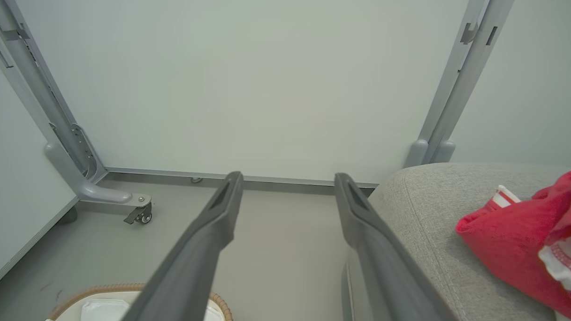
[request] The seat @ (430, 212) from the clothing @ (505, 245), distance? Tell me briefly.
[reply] Approximately 3.7 in.
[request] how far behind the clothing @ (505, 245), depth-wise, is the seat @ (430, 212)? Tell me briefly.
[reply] It's 3.7 in farther away.
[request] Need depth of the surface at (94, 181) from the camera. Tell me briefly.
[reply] The depth is 27.7 in.
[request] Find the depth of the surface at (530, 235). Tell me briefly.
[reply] Maybe 6.5 in.
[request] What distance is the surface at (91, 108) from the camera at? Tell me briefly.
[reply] About 23.8 in from the camera.
